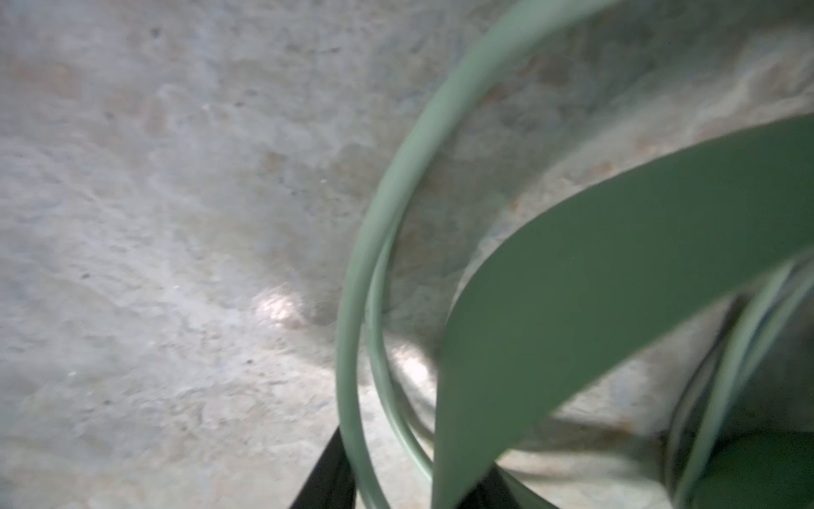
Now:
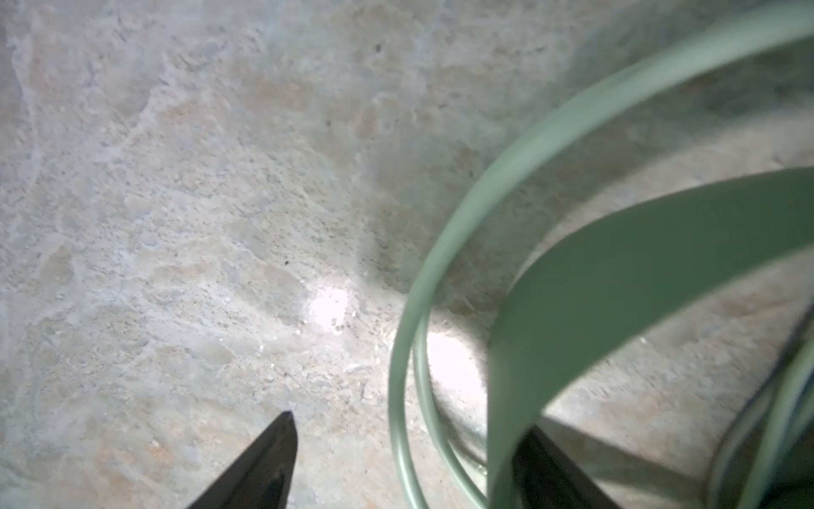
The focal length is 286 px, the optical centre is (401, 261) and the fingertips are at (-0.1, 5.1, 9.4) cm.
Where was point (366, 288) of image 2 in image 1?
[185, 304]
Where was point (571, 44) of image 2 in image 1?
[366, 47]
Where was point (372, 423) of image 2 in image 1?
[216, 448]
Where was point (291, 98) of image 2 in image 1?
[57, 84]
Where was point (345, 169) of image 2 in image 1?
[139, 169]
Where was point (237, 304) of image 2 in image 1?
[31, 325]
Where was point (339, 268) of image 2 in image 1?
[150, 282]
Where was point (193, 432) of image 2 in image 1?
[4, 475]
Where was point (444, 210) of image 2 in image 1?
[258, 218]
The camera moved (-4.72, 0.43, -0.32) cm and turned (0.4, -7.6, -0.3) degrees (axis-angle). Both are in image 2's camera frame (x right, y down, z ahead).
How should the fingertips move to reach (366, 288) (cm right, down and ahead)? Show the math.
In image 1: (185, 304)
Lens distortion: small
Corrected for the turn = (185, 304) rotated by (-0.4, 7.6, 0.3) degrees = (239, 301)
Parallax in x = 239 - 366 = -127 px
Pixels from centre = 239 - 401 = -162 px
Depth = (focal length * move right - pixels from centre * move ahead) / parallax = (286 * (-4.72) - (-162) * (-0.32)) / (-127) = (-1349.92 - 51.84) / (-127) = -1401.76 / (-127) = 11.0 cm
Right of the camera = (x - centre x) * depth / focal length = (366 - 401) * 11.0 / 286 = -1.3 cm
Down from the camera = (y - centre y) * depth / focal length = (288 - 261) * 11.0 / 286 = 1.0 cm
Offset = (right, down, depth) - fingertips = (-1.3, 1.0, 11.0) - (-0.1, 5.1, 9.4) = (-1.2, -4.1, 1.6) cm
Between the fingers? no
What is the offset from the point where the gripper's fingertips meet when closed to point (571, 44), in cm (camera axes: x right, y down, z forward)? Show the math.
In image 1: (366, 47)
Lens distortion: small
Corrected for the turn = (366, 47) rotated by (-0.4, 7.6, 0.3) degrees = (405, 52)
Parallax in x = 405 - 571 = -166 px
Pixels from centre = 405 - 401 = 4 px
Depth = (focal length * move right - pixels from centre * move ahead) / parallax = (286 * (-4.72) - 4 * (-0.32)) / (-166) = (-1349.92 - (-1.28)) / (-166) = -1348.64 / (-166) = 8.1 cm
Right of the camera ≈ 4.9 cm
Down from the camera ≈ -5.8 cm
Offset = (right, down, depth) - fingertips = (4.9, -5.8, 8.1) - (-0.1, 5.1, 9.4) = (5.0, -10.9, -1.3) cm
Between the fingers? no
